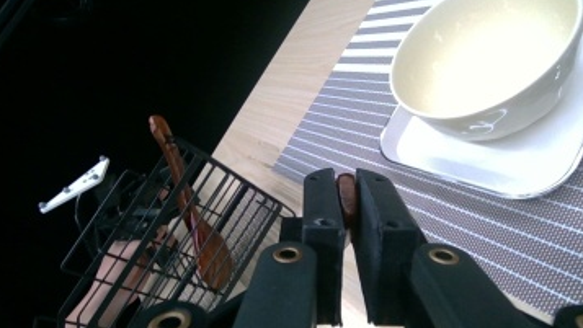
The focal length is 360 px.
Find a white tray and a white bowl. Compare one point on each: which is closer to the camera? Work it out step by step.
White tray: pixel (516, 167), depth ≈ 24.3 cm
White bowl: pixel (485, 57), depth ≈ 28.2 cm
Comparison: 24.3 < 28.2
Closer to the camera: white tray
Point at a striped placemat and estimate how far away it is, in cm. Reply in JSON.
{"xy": [562, 245], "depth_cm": 20.6}
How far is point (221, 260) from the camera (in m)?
0.346
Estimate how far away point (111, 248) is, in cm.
43.6
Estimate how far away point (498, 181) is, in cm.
24.7
